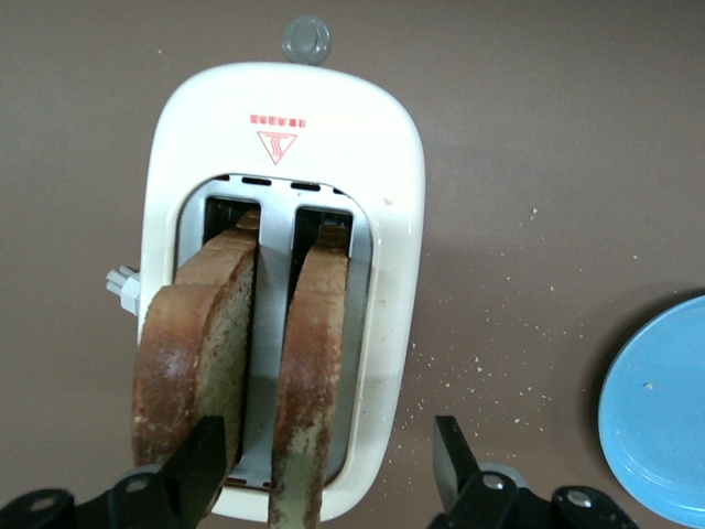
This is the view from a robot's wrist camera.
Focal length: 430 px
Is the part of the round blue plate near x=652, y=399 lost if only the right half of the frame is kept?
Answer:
No.
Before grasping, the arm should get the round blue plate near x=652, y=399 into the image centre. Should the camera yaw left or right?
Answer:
Right.
